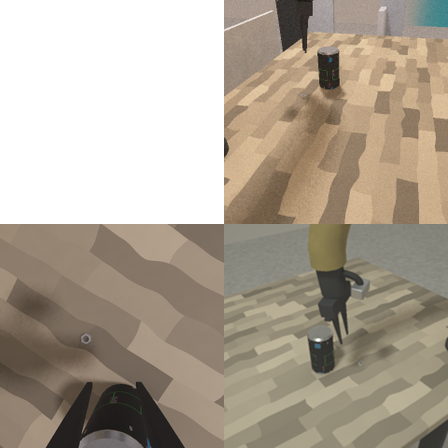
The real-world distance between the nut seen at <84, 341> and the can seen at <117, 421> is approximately thirteen centimetres.
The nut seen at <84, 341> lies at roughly twenty-seven centimetres from the camera.
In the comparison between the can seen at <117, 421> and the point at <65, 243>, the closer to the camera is the can seen at <117, 421>.
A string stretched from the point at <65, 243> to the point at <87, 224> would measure four centimetres.
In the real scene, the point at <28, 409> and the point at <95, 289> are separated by twenty centimetres, point to point.
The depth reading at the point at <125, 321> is twenty-six centimetres.
